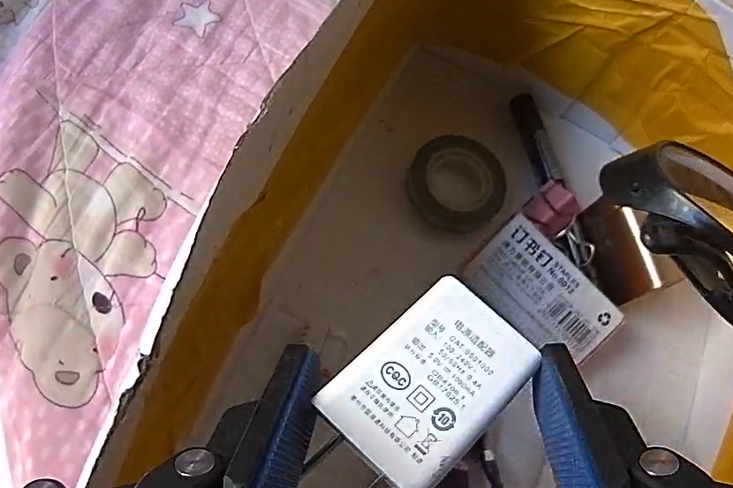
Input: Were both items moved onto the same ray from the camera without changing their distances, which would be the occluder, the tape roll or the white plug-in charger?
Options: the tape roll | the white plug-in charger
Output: the white plug-in charger
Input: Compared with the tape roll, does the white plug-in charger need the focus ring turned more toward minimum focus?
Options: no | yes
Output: yes
